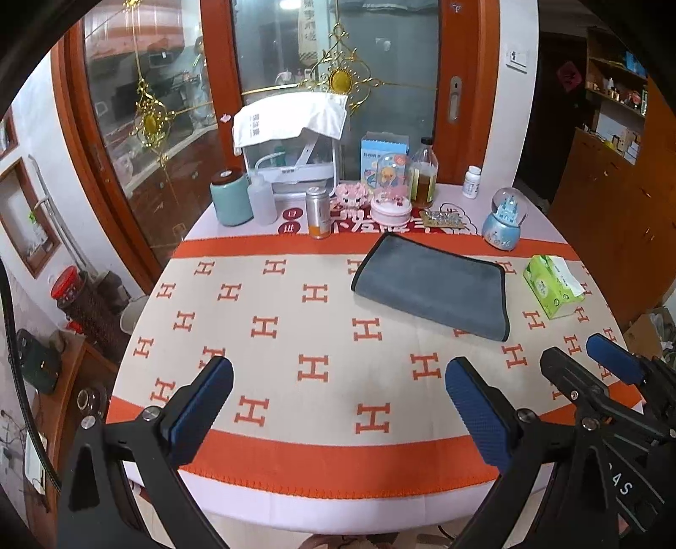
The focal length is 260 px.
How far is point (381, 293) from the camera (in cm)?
44.7
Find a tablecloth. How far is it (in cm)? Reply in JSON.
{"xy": [271, 325], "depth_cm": 43.7}
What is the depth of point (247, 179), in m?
0.60
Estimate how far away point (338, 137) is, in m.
0.55
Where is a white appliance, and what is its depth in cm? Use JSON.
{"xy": [292, 148], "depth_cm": 60.5}
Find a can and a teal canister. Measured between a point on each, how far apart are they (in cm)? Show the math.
Can: pixel (318, 211), depth ≈ 54.5 cm
Teal canister: pixel (230, 197), depth ≈ 58.5 cm
Offset across the image ≈ 23.2 cm
Depth offset = 58.5 − 54.5 = 4.0 cm
Total distance = √(offset across the image² + depth offset²) = √(23.2² + 4.0²) = 23.5 cm
